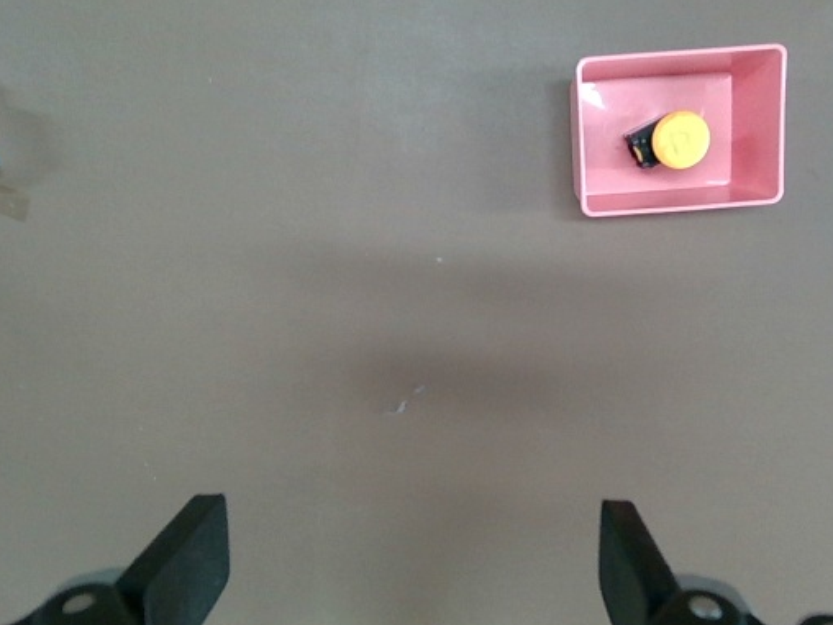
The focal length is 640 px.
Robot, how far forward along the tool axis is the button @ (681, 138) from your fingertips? About 28.0 centimeters.
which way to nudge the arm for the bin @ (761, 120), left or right Right.
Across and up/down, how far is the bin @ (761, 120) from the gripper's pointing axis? Right 23.4 centimeters, up 14.5 centimeters.
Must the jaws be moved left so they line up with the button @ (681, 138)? Nope.
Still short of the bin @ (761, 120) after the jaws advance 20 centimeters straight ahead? Yep.
